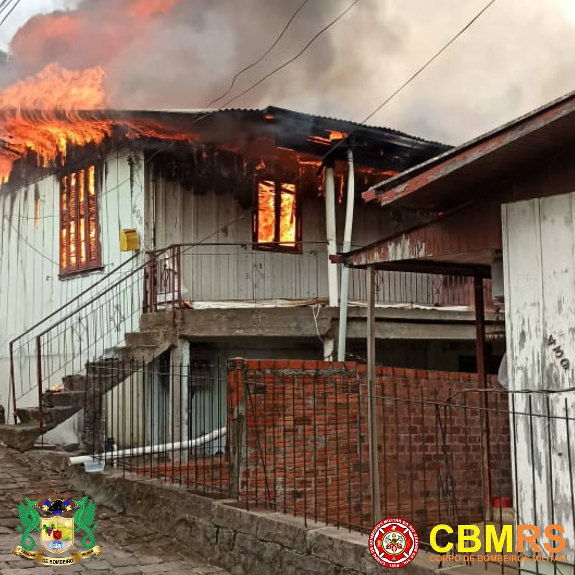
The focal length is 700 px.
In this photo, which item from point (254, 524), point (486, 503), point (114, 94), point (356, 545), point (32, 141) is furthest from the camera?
point (32, 141)

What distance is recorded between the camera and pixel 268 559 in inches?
221

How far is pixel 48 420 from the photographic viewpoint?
10.1 m

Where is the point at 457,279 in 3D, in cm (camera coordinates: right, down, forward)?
(321, -15, 1317)

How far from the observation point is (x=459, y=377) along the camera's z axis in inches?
311

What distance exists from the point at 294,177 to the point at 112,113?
3308mm

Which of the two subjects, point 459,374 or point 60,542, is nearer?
point 60,542

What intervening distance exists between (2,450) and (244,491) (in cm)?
512

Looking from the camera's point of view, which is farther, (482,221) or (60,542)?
(60,542)

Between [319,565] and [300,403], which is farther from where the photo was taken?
[300,403]

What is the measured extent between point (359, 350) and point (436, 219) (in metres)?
6.90

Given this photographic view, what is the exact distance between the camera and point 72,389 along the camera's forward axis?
1051 centimetres

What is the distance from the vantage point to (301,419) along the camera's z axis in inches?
267

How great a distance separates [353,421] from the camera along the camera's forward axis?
7078mm

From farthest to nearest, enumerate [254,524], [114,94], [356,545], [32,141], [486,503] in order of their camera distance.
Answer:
[32,141] → [114,94] → [486,503] → [254,524] → [356,545]

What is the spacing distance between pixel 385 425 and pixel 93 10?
26.1 feet

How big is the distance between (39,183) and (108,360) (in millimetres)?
5719

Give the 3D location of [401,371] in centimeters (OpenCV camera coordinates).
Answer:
(122, 90, 746)

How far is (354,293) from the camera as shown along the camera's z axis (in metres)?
12.1

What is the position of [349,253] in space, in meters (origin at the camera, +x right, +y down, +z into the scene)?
(0.55, -0.31, 6.25)

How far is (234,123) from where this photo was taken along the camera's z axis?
33.8 ft

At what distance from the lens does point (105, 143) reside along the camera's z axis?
12.0m

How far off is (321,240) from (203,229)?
213 cm
